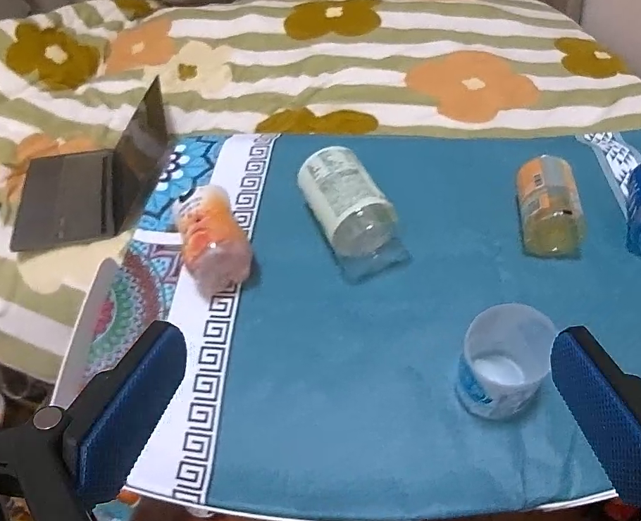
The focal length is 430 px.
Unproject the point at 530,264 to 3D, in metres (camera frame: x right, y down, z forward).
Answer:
(0.192, 0.007, 0.366)

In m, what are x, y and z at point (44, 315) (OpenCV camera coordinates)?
(-0.486, 0.112, 0.647)

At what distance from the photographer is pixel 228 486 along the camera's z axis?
281 mm

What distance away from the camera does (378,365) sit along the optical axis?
0.330m

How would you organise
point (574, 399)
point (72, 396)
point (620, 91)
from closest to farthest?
point (574, 399) → point (72, 396) → point (620, 91)

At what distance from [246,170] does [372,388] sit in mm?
278

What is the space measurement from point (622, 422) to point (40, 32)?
1451 millimetres

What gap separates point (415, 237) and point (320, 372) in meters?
0.156

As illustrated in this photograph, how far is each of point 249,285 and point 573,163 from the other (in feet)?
1.262

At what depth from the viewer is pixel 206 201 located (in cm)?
37.2

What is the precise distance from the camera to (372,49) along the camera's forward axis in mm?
944

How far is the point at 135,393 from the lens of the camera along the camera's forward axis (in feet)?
0.291

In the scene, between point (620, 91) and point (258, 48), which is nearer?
point (620, 91)

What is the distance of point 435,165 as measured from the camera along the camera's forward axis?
0.452 m

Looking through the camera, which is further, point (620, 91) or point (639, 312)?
point (620, 91)

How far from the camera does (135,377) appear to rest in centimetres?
9.0

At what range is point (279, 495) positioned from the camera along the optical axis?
27.6cm

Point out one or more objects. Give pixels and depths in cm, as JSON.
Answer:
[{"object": "flowered quilt", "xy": [375, 67], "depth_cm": 90.3}, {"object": "laptop", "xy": [93, 187], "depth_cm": 78.1}, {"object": "blue-and-white label", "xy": [482, 393], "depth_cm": 26.7}]
